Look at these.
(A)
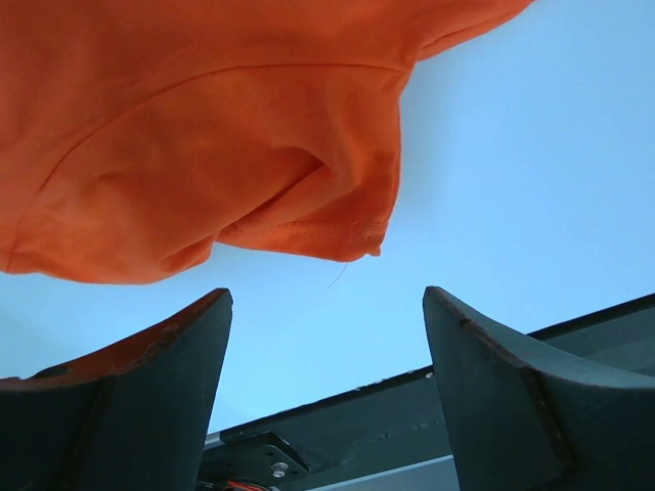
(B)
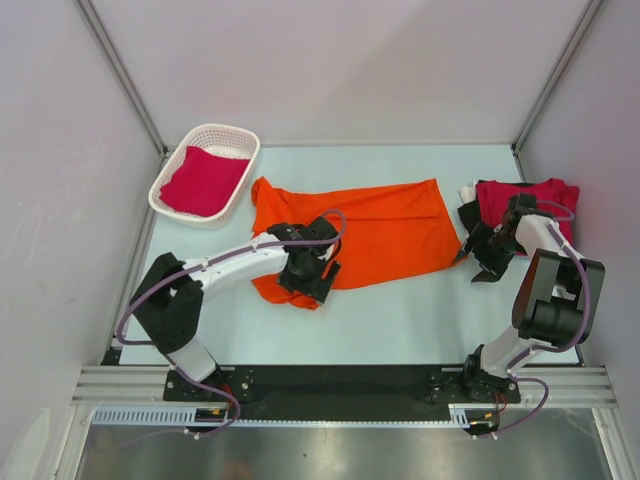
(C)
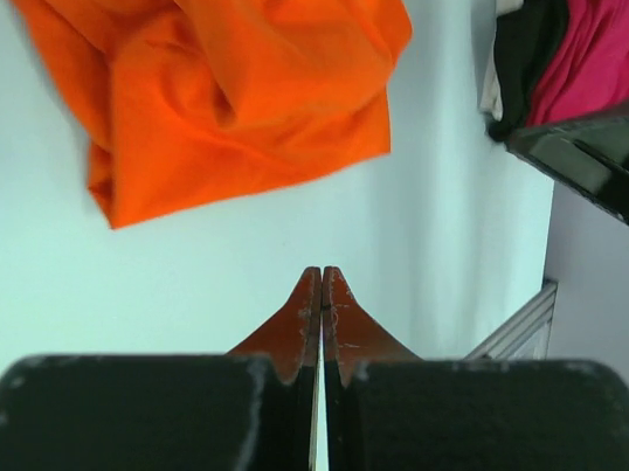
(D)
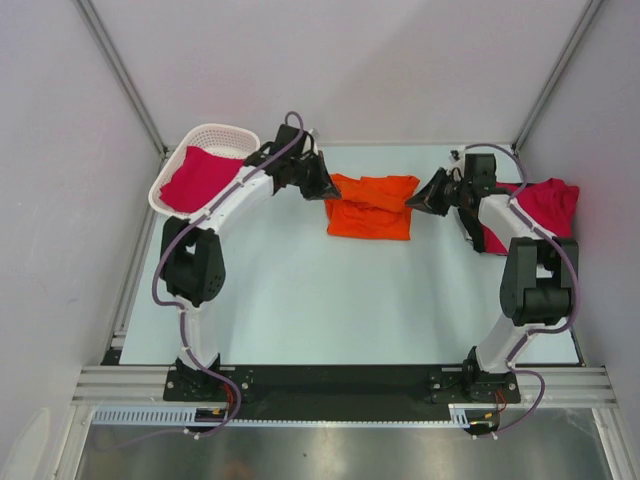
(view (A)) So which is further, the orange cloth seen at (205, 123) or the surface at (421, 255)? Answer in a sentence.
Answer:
Of the orange cloth seen at (205, 123) and the surface at (421, 255), the one sitting further away is the surface at (421, 255).
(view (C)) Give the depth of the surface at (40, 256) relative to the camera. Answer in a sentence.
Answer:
The z-distance from the camera to the surface at (40, 256) is 25 cm.
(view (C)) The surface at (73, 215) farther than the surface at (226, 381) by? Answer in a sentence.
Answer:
The range offset of the surface at (73, 215) beyond the surface at (226, 381) is 22 cm.
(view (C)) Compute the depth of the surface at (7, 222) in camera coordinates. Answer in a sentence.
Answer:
Along the camera's viewing axis, the surface at (7, 222) is 23 cm out.
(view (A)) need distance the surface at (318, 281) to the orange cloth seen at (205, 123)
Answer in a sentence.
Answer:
A straight line from the surface at (318, 281) to the orange cloth seen at (205, 123) would be 10 cm long.
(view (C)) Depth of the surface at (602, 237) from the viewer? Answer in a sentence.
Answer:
In camera coordinates, the surface at (602, 237) has a depth of 67 cm.
